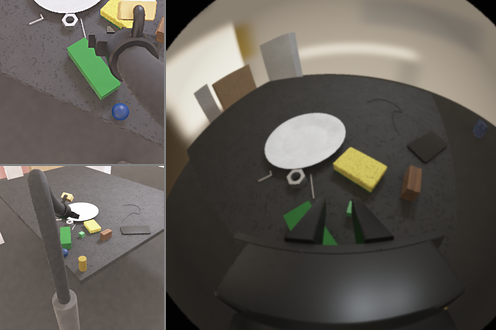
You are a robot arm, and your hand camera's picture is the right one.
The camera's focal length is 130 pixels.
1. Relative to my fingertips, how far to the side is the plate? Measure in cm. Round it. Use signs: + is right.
-10
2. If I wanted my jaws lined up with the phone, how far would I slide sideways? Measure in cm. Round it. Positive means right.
26
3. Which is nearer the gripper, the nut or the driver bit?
driver bit
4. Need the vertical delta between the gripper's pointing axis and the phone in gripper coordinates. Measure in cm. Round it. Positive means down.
-5
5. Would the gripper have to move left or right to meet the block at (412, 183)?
right
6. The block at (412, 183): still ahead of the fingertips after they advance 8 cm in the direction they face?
Yes
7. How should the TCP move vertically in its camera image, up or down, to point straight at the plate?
up
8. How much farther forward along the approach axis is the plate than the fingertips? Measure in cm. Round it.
28
